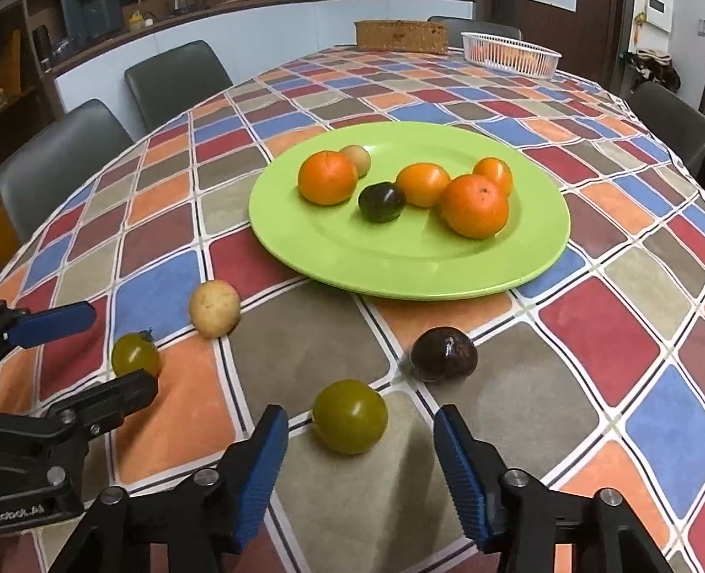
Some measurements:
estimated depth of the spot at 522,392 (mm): 135
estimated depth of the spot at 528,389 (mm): 136
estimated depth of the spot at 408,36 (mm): 742
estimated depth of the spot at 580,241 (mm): 203
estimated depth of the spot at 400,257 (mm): 187
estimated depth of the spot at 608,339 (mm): 148
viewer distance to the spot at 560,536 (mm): 54
